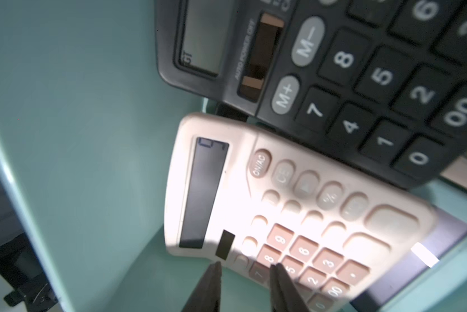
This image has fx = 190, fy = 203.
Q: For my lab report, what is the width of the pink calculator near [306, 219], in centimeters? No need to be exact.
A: 14 centimeters.
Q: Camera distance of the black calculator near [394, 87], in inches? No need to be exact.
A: 3 inches.
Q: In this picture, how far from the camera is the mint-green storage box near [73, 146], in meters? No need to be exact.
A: 0.08 meters.
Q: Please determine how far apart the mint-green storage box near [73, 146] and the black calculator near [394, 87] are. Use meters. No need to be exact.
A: 0.13 meters.
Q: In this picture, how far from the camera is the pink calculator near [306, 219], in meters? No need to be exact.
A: 0.11 meters.
